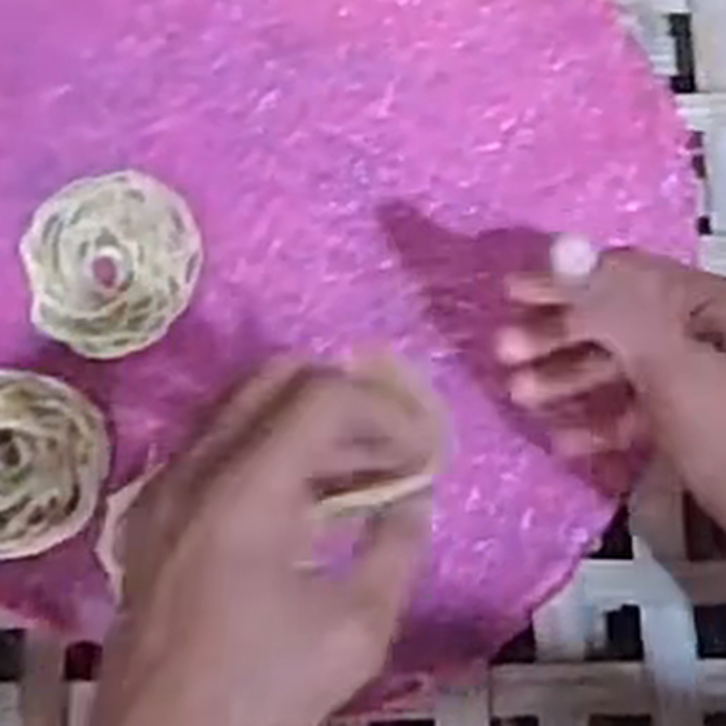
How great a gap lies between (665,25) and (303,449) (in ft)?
0.949

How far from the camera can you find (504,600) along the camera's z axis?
60.3 centimetres

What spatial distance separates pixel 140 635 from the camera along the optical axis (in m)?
0.431

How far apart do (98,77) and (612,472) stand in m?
0.270

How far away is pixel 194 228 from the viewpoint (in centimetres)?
63.8

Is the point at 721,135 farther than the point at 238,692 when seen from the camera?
Yes

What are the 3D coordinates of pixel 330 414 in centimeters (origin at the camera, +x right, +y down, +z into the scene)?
(-0.9, 1.5, 44.7)

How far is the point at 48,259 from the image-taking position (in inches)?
25.20

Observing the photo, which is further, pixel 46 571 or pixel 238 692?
pixel 46 571

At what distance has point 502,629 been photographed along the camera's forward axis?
60.3 centimetres

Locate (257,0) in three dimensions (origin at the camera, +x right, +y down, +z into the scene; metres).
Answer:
(-0.045, -0.153, 0.642)

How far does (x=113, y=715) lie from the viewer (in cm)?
43.2

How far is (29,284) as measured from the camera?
643 millimetres

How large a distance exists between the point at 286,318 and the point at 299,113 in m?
0.086

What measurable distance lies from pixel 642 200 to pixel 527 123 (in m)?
0.057

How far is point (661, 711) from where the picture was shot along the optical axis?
587 millimetres

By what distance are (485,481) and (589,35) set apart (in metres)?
0.185

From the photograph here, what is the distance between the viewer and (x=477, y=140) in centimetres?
62.2

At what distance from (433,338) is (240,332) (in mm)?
79

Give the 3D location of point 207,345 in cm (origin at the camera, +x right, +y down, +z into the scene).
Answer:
(-6.3, -0.8, 63.1)
